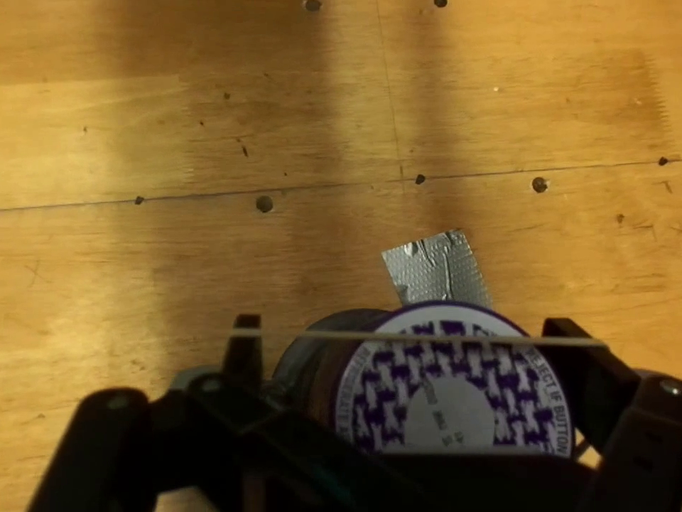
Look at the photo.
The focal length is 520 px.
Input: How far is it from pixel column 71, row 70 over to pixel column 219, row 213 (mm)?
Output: 123 millimetres
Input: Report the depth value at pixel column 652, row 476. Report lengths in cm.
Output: 8.4 centimetres
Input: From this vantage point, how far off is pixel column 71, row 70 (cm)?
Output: 29.2 centimetres
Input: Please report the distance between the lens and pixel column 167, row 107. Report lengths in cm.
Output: 29.3 centimetres
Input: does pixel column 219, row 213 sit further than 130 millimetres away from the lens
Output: yes
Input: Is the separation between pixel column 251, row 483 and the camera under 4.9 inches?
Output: yes
